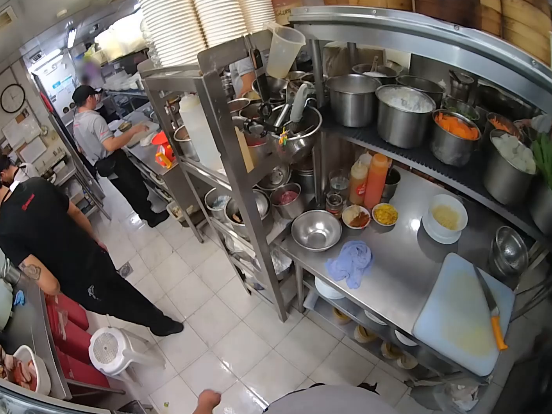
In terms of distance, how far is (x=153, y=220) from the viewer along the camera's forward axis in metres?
2.207

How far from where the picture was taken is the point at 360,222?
34.58 inches

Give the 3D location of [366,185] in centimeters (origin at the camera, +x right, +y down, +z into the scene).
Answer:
(35.8, -8.0, 90.5)

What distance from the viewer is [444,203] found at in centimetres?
86.1

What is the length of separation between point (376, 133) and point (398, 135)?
6.4cm

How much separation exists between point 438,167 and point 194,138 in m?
0.645

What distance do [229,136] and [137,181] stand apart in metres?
1.902

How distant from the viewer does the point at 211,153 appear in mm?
678

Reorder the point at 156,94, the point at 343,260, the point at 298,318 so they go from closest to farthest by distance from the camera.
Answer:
the point at 156,94 → the point at 343,260 → the point at 298,318

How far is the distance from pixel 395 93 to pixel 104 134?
179.0 centimetres

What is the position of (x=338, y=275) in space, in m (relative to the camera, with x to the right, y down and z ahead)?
(0.217, 0.232, 0.780)

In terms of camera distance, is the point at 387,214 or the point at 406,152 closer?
the point at 406,152

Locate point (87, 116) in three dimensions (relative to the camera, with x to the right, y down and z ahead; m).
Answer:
(-1.393, -0.683, 1.313)

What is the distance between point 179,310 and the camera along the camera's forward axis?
1.585m

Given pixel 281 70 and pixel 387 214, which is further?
pixel 387 214

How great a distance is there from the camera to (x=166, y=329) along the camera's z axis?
1.451 m

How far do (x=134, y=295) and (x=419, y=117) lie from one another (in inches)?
65.12

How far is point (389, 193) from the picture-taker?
962 mm

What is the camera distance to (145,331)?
56.56 inches

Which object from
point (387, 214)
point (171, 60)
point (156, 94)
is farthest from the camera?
point (387, 214)

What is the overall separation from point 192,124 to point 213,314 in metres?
1.403

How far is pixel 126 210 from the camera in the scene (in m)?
2.482

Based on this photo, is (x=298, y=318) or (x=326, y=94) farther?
(x=298, y=318)
